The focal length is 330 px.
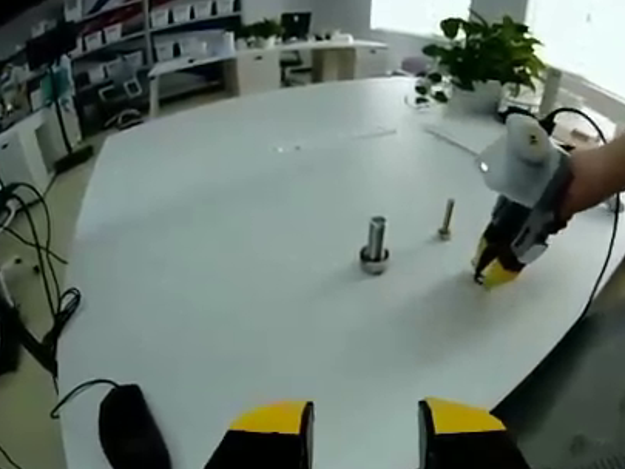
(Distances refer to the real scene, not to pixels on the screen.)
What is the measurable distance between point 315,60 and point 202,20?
224.2 cm

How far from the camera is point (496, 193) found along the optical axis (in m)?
0.522

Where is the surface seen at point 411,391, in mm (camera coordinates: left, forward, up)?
(-86, 261, -141)

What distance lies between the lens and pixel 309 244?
43.3 cm

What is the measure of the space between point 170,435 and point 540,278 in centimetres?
46.9

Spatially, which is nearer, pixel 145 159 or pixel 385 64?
pixel 145 159

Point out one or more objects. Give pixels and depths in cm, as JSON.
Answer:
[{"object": "desk", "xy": [233, 239], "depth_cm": 45.1}]

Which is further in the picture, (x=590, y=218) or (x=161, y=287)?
(x=590, y=218)

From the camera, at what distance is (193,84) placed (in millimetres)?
4558

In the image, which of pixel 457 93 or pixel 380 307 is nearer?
pixel 380 307

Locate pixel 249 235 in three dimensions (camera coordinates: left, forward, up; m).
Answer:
(0.090, 0.458, 0.000)

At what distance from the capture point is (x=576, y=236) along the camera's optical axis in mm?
419

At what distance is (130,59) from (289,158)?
5204mm

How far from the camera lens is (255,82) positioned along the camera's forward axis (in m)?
2.849

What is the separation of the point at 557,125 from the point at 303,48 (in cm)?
275.4

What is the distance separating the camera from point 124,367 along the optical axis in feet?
0.961

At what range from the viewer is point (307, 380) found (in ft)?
0.918

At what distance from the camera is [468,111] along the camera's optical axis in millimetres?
931
